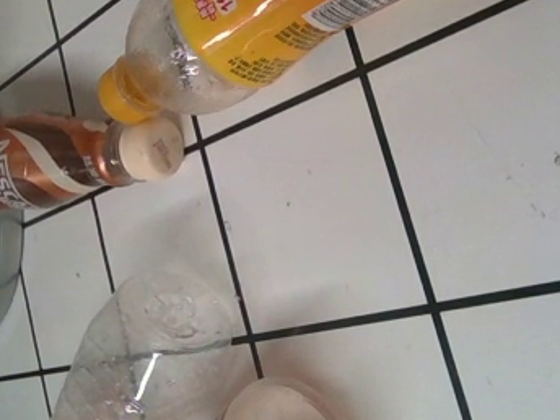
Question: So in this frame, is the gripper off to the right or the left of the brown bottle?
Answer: right

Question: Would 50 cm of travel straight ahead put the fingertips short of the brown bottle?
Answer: no

